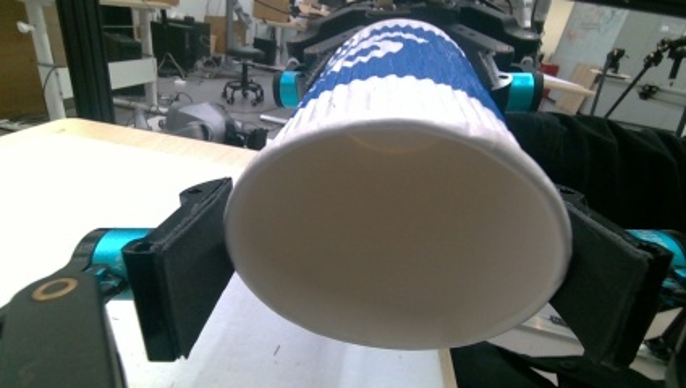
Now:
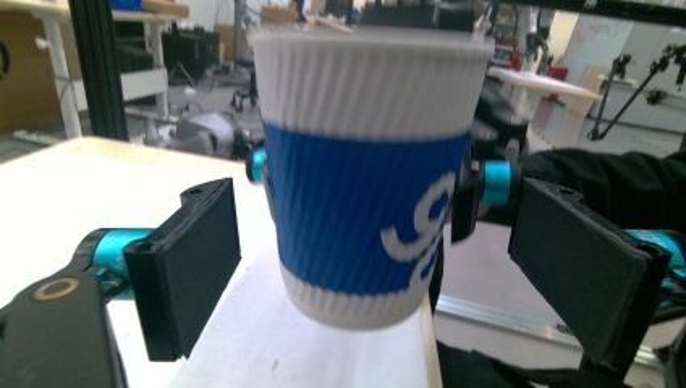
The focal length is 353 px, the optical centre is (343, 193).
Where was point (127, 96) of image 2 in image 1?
[114, 85]
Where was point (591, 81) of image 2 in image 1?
[582, 77]
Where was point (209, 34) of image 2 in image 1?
[200, 24]
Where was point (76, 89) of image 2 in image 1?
[61, 76]
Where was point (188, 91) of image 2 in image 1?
[178, 82]
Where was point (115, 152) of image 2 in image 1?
[101, 134]
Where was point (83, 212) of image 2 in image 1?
[66, 191]
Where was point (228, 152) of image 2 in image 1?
[220, 143]
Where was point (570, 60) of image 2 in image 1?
[560, 58]
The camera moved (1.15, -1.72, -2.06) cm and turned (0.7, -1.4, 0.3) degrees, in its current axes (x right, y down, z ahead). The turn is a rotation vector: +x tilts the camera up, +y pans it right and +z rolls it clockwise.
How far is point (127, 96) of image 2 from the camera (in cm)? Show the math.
Same point in image 1: (114, 85)
Lens distortion: small
Corrected for the turn = (114, 85) rotated by (-0.7, 1.4, -0.3) degrees = (126, 92)
Shift in y = 92 - 96 = -4 px, too small to triangulate
Depth by eye ≈ 210.8 cm
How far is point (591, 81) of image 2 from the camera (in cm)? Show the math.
Same point in image 1: (582, 77)
Lens distortion: small
Corrected for the turn = (582, 77) rotated by (-0.7, 1.4, -0.3) degrees = (593, 79)
Shift in x = 593 - 591 = 2 px, too small to triangulate
Depth by eye ≈ 360.4 cm
